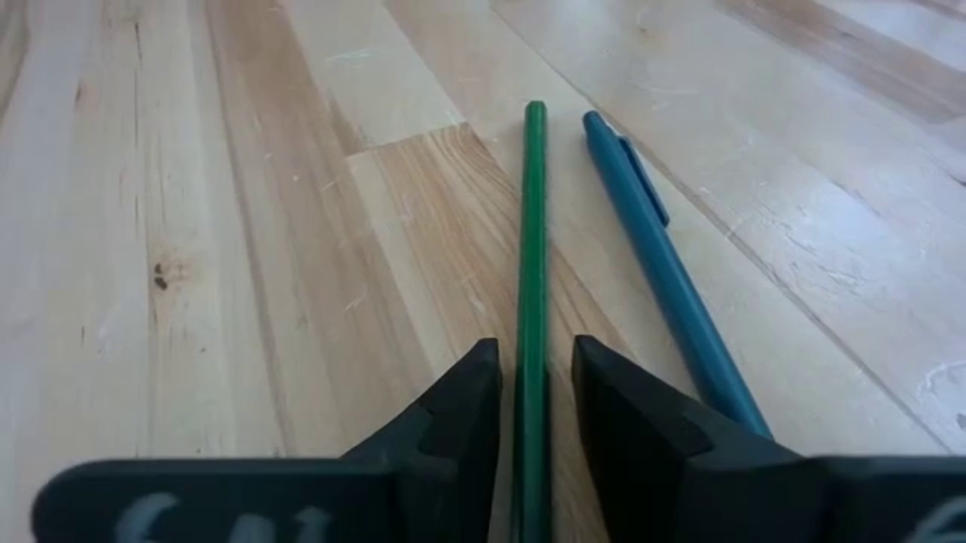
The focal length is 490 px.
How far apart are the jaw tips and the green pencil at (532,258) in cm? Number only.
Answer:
2.4
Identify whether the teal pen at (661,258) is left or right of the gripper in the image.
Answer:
right
